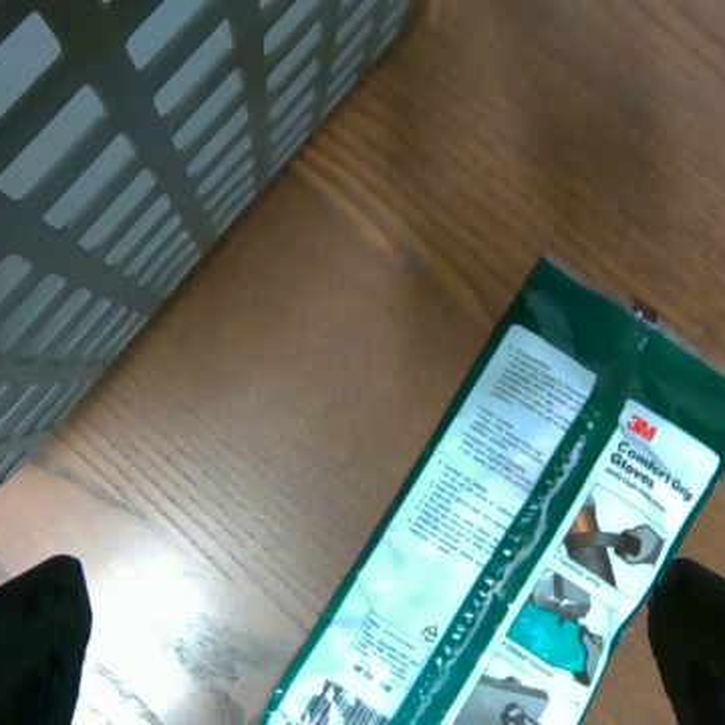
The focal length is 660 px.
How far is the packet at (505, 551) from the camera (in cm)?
32.6
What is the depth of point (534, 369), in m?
0.34
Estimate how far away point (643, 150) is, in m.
0.36
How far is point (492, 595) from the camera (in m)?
0.32
